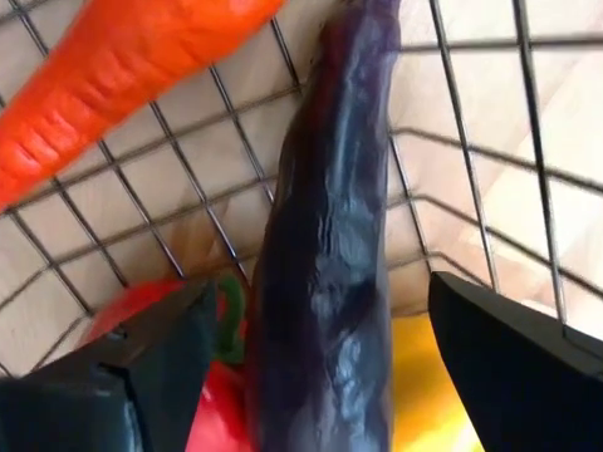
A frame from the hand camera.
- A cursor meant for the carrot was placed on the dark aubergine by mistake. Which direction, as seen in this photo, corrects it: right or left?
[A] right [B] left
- [B]
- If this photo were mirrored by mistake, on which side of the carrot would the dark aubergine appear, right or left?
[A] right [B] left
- [B]
